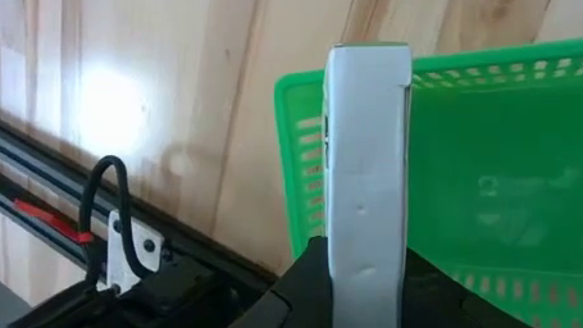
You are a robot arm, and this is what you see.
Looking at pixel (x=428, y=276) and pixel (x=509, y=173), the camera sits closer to pixel (x=428, y=276).
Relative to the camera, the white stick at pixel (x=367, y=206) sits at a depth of 7.6 cm.
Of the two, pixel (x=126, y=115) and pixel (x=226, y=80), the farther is pixel (x=126, y=115).
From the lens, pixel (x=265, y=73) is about 23.7 cm away.
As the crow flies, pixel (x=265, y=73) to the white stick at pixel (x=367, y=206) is 17.4 cm.
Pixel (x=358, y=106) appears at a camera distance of 7.5 cm.
